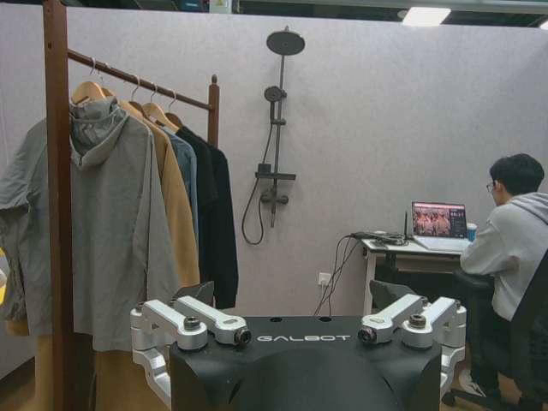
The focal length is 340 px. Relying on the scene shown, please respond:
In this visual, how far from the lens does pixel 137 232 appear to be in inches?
33.91

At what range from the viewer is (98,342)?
0.902 m

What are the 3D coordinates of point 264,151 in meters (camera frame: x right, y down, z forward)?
(-0.080, -0.412, 2.358)

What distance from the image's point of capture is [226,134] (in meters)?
2.354

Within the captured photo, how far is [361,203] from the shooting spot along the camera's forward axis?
93.41 inches

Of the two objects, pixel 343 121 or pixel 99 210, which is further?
pixel 343 121

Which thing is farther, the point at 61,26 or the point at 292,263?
the point at 292,263

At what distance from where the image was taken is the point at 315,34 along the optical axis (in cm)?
226.8

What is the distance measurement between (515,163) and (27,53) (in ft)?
9.834

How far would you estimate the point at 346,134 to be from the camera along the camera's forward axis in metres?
2.328

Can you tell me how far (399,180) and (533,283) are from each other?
48.12 inches

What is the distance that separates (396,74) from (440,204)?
92.1cm

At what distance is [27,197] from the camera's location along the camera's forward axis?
0.891 m

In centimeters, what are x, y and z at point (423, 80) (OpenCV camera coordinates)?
(100.3, -88.4, 227.4)

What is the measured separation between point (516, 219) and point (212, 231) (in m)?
1.207

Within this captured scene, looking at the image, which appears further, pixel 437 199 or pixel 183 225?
pixel 437 199

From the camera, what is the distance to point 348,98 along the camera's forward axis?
230.4cm

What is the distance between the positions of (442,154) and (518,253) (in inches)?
45.56

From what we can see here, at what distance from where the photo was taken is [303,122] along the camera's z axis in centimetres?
233.0

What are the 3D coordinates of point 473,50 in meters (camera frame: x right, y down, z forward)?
(1.331, -1.081, 2.241)

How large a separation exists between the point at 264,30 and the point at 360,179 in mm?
1207
